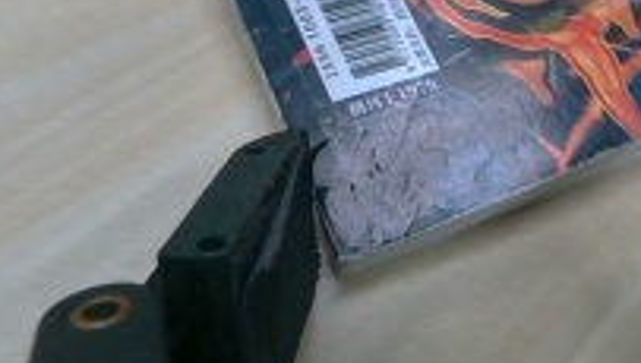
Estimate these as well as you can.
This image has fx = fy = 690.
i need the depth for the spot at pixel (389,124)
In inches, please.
5 in

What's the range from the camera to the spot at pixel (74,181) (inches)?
5 in

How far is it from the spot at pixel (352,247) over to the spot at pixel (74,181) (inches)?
2 in

